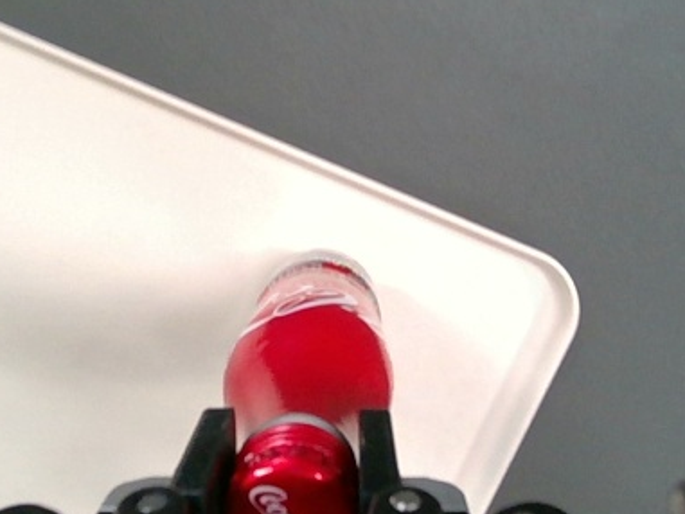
Question: is the spot at pixel (112, 35) closer than 19 cm to the camera
1) No 2) Yes
Answer: 1

Question: distance from the bottle near (308, 353) to the tray near (17, 281)?
1) 21 cm 2) 42 cm
Answer: 1

Question: Tell me the distance between the camera and the spot at pixel (261, 159).
1) 20 cm 2) 33 cm
Answer: 2

